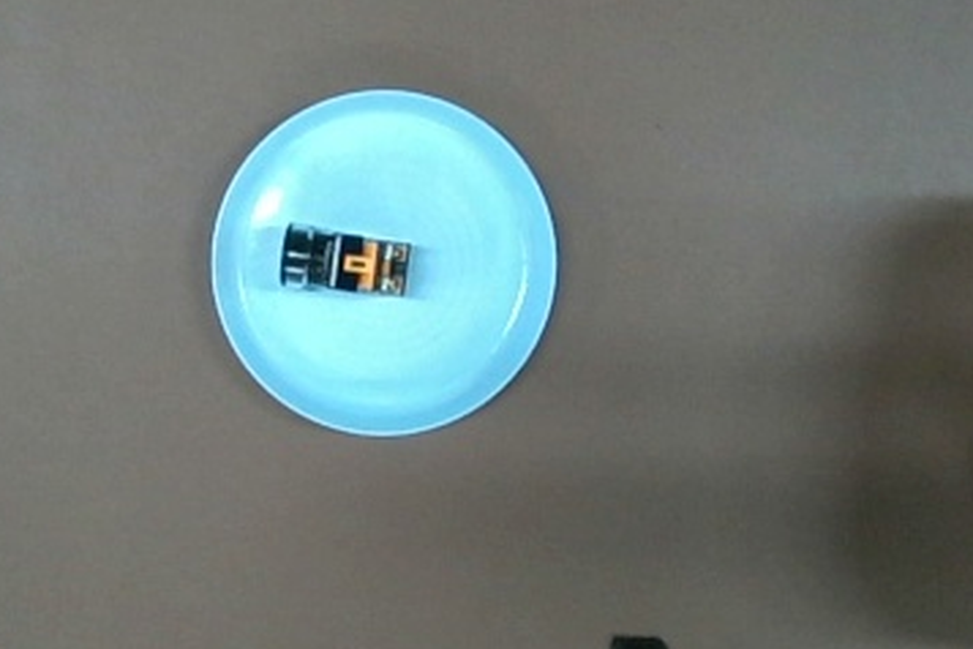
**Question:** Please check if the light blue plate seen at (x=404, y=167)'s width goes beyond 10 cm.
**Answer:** yep

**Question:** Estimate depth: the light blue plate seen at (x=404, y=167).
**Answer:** About 22.9 in from the camera.

